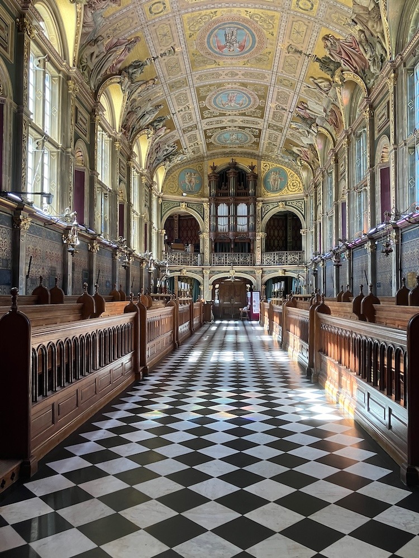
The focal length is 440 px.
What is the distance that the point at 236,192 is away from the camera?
105 feet

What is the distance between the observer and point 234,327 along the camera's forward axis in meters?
22.2

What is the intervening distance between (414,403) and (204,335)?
1409 cm

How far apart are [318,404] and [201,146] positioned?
26055mm

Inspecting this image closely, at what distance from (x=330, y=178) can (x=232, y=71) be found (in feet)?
25.3

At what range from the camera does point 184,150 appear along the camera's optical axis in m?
29.4

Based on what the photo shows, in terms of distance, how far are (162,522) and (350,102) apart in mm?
19495

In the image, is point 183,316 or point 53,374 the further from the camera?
point 183,316

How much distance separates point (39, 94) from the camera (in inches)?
496

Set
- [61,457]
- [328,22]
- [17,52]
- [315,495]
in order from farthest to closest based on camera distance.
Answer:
[328,22] → [17,52] → [61,457] → [315,495]

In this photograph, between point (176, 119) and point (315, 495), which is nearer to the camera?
point (315, 495)

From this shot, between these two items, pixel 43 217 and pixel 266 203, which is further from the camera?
pixel 266 203

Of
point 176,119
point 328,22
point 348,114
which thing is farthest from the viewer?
point 176,119

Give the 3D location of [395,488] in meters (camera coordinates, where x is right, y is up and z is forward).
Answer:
(1.38, -1.56, 3.26)

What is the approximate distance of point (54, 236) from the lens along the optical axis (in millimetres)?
12891

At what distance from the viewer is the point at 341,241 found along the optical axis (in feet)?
64.8

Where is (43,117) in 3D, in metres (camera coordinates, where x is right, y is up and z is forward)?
(-4.87, 4.75, 12.88)

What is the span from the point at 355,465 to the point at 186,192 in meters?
29.8

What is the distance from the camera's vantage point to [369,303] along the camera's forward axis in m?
9.16

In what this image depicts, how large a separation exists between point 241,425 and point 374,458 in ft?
5.06

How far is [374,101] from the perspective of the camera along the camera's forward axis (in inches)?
624

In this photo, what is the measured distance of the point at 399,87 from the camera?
13.4m

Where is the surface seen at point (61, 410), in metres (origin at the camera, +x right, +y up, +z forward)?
(-1.49, -1.33, 4.42)
